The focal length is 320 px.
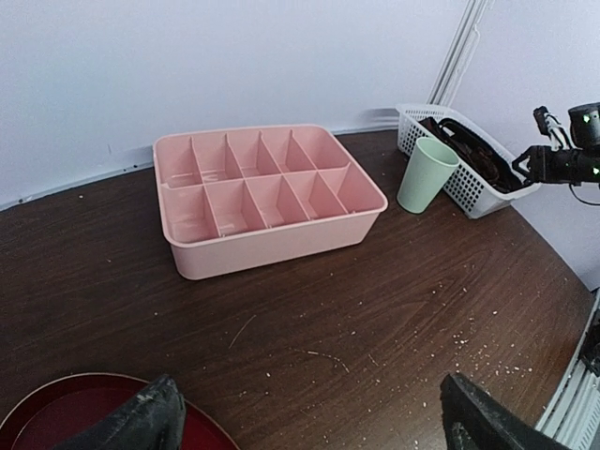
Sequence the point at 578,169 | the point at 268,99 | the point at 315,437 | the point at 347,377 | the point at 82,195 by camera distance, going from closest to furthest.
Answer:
the point at 315,437, the point at 347,377, the point at 578,169, the point at 82,195, the point at 268,99

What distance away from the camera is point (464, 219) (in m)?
0.609

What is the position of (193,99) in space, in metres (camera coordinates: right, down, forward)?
(-0.209, -0.243, 0.510)

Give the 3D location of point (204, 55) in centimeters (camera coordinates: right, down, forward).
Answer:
(-17.8, -30.5, 46.2)

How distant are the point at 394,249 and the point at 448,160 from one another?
0.658 ft

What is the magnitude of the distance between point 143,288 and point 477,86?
3.096ft

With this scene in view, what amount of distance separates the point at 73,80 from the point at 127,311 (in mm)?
364

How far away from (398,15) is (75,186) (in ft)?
2.519

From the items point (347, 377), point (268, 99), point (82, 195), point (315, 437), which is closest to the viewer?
point (315, 437)

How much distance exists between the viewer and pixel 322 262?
0.454 m

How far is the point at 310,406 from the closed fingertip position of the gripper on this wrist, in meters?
0.257

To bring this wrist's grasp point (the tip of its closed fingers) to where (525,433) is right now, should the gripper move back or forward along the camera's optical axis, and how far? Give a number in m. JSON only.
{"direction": "back", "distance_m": 0.041}

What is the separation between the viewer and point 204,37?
437 millimetres

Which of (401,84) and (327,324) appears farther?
(401,84)

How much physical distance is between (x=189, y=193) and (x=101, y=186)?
0.202m

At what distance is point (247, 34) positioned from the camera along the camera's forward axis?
47.2 centimetres

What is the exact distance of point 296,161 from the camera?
549 mm

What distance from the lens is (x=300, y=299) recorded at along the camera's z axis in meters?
0.403

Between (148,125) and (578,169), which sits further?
(148,125)

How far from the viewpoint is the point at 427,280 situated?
0.472 metres

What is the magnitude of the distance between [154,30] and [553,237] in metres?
1.009

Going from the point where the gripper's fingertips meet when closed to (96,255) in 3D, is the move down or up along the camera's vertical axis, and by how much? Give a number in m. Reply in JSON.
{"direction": "up", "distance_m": 0.023}

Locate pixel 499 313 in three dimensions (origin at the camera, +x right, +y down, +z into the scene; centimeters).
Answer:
(32.0, 13.4, 45.4)

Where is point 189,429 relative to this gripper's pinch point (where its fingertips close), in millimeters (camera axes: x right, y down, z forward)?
(-119, 141, 163)

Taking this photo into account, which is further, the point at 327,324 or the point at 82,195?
the point at 82,195

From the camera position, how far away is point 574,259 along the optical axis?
0.636 metres

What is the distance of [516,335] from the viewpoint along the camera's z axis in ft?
1.414
